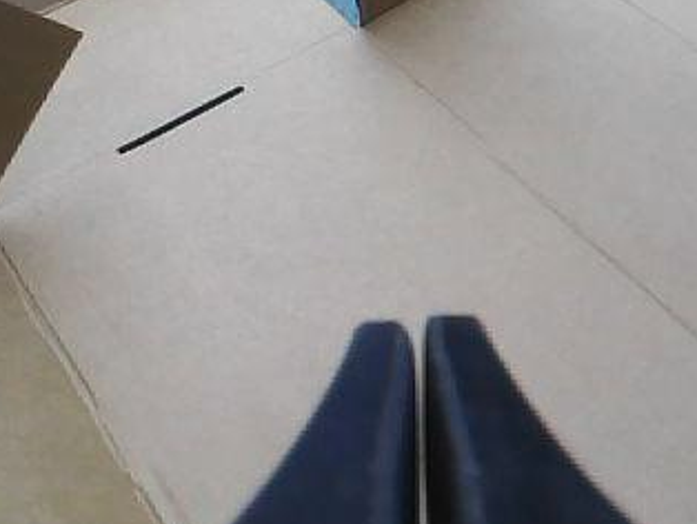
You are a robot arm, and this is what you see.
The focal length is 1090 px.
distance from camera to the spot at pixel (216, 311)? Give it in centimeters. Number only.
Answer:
40.5
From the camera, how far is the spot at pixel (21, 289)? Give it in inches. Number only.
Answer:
16.6
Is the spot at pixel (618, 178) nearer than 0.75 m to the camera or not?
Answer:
Yes.
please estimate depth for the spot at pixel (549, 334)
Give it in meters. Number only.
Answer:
0.383
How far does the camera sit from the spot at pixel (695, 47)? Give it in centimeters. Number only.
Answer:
45.7
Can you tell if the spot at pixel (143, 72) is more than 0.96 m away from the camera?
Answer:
No.
